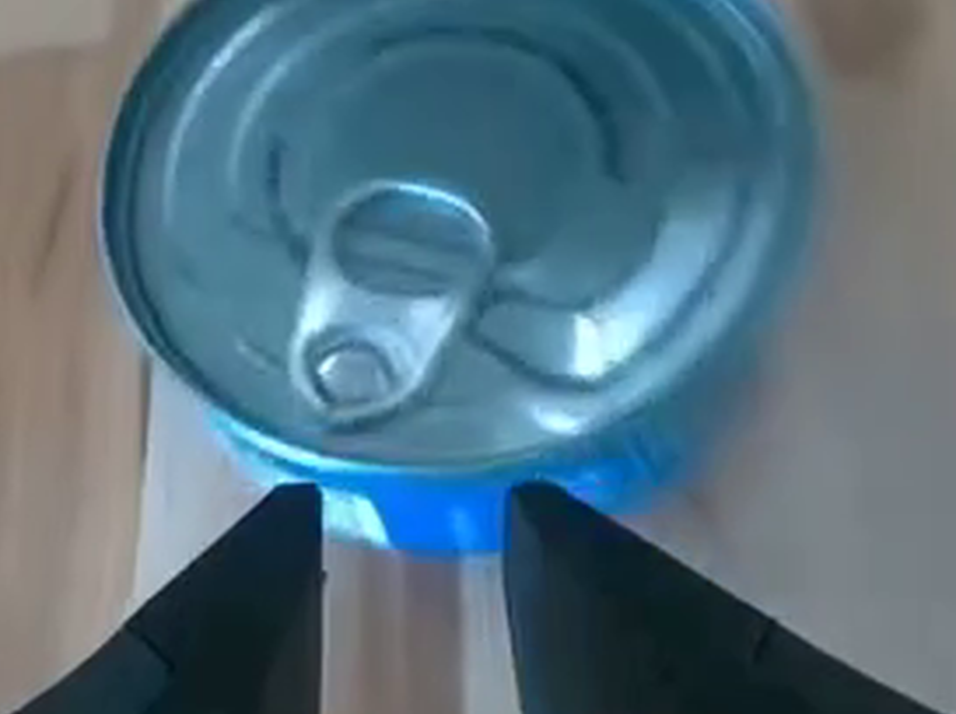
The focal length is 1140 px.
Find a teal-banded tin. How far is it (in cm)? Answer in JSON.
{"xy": [467, 155], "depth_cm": 15.9}
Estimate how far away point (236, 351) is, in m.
0.155
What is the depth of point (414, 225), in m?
0.157
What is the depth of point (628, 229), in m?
0.154
